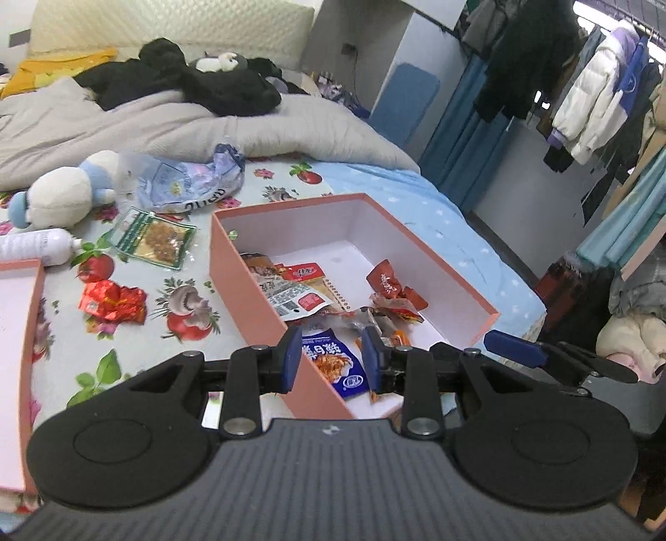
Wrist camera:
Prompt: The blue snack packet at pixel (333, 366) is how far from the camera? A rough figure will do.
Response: Approximately 40 cm.

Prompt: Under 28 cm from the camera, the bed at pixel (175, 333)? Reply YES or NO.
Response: NO

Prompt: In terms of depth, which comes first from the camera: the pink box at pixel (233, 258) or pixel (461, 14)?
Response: The nearer one is the pink box at pixel (233, 258).

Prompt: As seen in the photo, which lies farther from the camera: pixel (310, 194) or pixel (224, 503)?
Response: Pixel (310, 194) is the farther one.

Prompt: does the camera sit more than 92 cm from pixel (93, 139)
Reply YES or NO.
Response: NO

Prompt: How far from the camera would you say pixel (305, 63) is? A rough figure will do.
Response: Approximately 185 cm.

